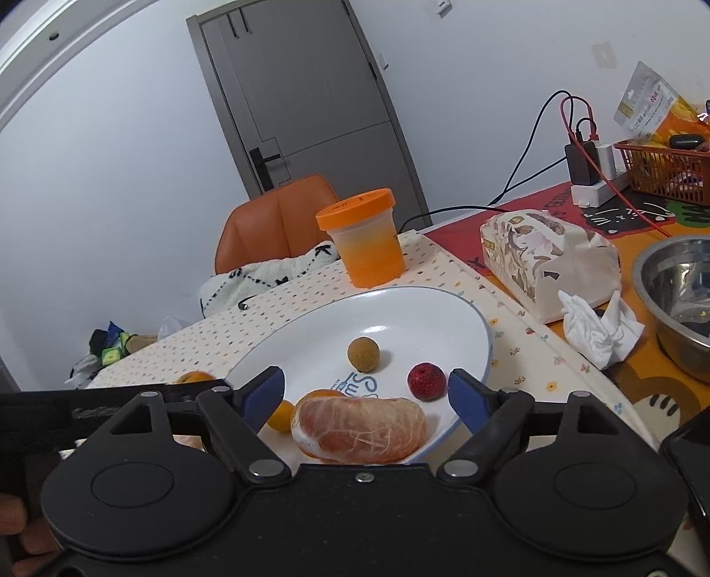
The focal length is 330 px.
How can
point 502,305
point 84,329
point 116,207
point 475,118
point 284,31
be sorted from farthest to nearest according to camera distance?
point 84,329 → point 116,207 → point 284,31 → point 475,118 → point 502,305

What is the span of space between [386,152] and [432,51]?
0.710 metres

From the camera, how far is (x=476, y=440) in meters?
0.066

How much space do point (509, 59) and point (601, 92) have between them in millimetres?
304

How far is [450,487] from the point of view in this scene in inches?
2.03

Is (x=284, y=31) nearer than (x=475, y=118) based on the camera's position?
No

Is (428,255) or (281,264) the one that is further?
(281,264)

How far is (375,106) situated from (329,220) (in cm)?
147.3

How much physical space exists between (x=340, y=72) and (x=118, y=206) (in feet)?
4.601

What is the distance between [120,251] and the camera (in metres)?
1.487

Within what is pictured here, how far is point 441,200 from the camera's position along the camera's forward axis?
155.3 centimetres

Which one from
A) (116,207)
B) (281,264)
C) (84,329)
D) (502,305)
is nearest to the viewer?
(502,305)

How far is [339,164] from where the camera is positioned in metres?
1.611

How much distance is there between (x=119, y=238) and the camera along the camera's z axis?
1.464 meters

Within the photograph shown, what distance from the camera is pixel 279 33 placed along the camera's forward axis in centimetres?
129.4

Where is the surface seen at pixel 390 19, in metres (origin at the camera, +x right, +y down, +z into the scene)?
(0.109, -1.176, 1.061)

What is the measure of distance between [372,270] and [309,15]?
5.685ft

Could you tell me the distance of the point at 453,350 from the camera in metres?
0.216

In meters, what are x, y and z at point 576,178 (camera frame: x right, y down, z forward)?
(0.321, -0.175, 0.409)

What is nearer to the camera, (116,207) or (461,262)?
(461,262)

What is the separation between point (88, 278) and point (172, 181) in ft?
2.695

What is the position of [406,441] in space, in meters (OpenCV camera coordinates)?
(0.018, 0.063, 0.131)

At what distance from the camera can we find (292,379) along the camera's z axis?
268mm
